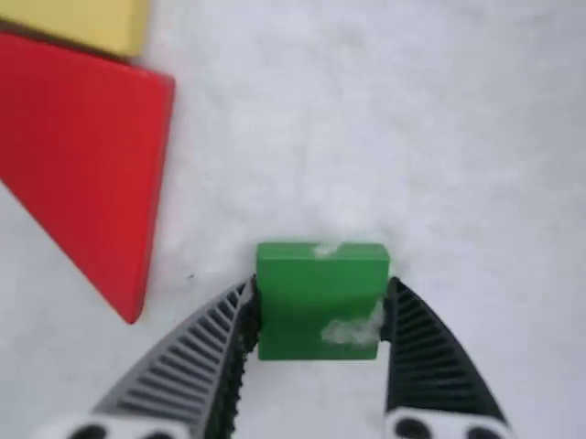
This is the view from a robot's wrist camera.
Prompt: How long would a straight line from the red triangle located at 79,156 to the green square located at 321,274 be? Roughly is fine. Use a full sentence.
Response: Going straight from the red triangle located at 79,156 to the green square located at 321,274 covers 0.06 metres.

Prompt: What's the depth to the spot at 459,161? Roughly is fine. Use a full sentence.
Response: The z-distance from the camera to the spot at 459,161 is 0.10 metres.

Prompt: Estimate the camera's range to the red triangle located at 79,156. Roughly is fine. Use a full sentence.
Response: Judging by eye, the red triangle located at 79,156 is 0.10 metres from the camera.

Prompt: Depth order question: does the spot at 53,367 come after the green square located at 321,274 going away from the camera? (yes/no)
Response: Yes.

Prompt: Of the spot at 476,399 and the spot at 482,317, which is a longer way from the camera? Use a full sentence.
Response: When the spot at 476,399 and the spot at 482,317 are compared by camera distance, the farther is the spot at 482,317.

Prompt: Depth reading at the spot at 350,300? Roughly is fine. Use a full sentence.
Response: The camera depth at the spot at 350,300 is 0.11 metres.

